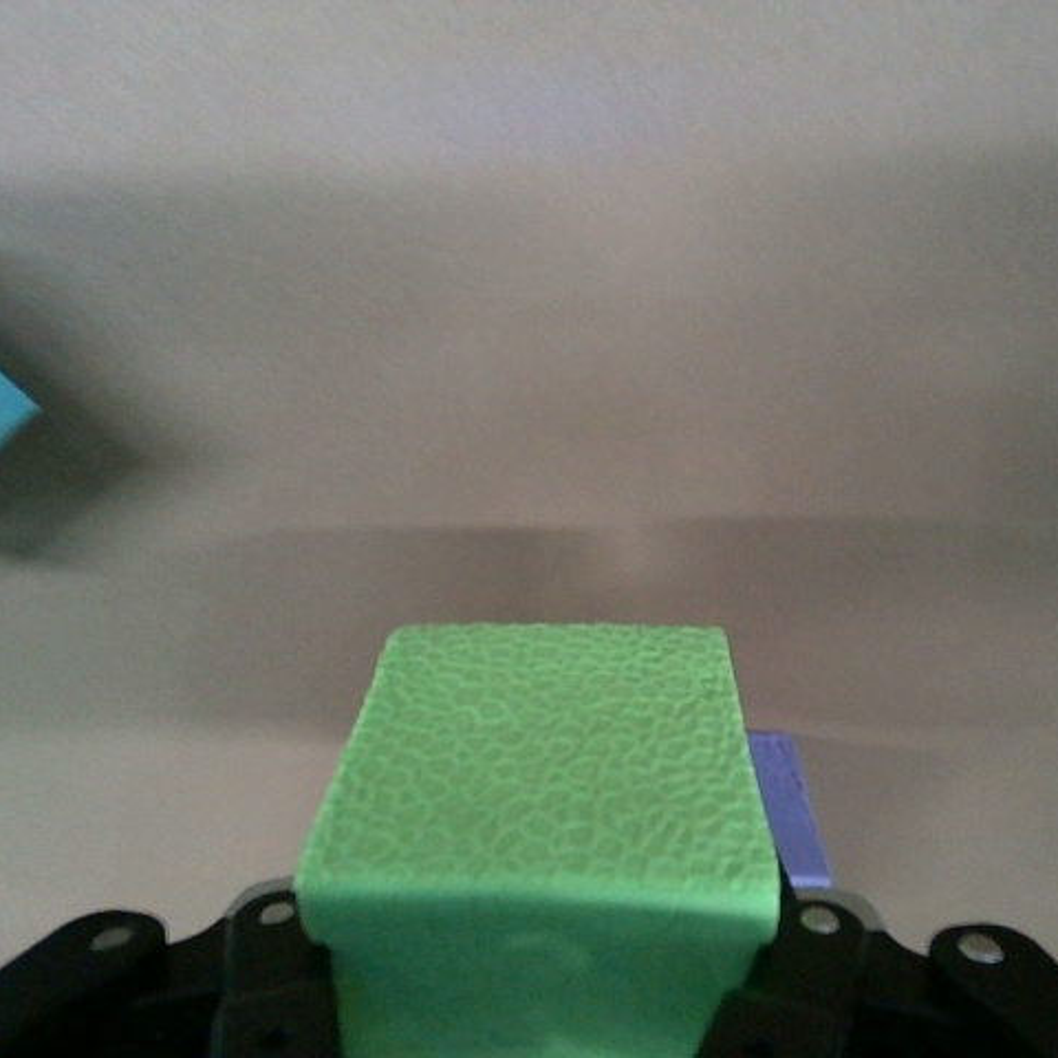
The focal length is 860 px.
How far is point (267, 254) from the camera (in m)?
0.183
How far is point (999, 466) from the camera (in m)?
0.207
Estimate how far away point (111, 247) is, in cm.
18.2
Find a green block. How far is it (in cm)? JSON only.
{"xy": [538, 876], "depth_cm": 10.7}
